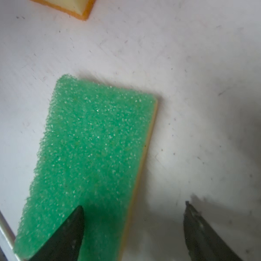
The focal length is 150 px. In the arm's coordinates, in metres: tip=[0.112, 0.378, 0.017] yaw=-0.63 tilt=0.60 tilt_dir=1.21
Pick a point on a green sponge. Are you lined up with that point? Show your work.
Green sponge: pixel (89, 158)
Going straight down, the gripper lands at: (136, 206)
Gap right in the image ≈ -0.026 m
Gap up in the image ≈ 0.033 m
Image right, in the arm's axes = (cos(yaw), sin(yaw)) = (cos(-0.63), sin(-0.63)) = (0.808, -0.589)
Image up, in the arm's axes = (-sin(yaw), cos(yaw)) = (0.589, 0.808)
Move = gap right × image right + gap up × image up = -0.026 × (0.808, -0.589) + 0.033 × (0.589, 0.808) = (-0.002, 0.042) m
Target = tip + move = (0.112, 0.378) + (-0.002, 0.042) = (0.110, 0.420) m
Length of the move = √((-0.002)² + 0.042²) = 0.042 m
Lined up (within 0.02 m)? 0.042 ≥ 0.02, so no
